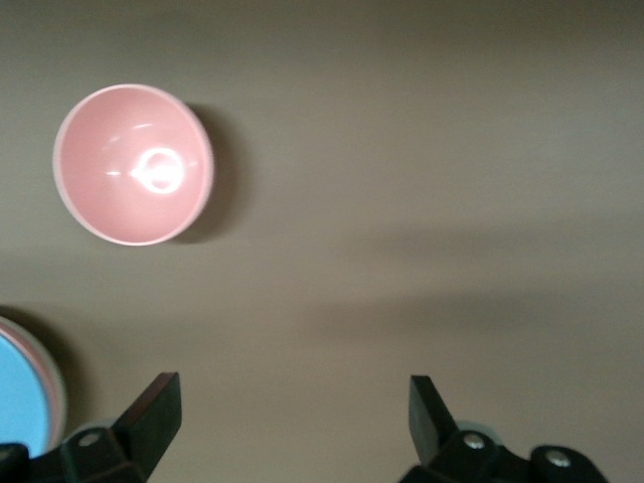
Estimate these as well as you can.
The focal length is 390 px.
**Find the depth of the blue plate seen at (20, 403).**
approx. 15.7 inches

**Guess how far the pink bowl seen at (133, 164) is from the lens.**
approx. 14.5 inches

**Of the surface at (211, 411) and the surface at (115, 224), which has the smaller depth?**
the surface at (115, 224)

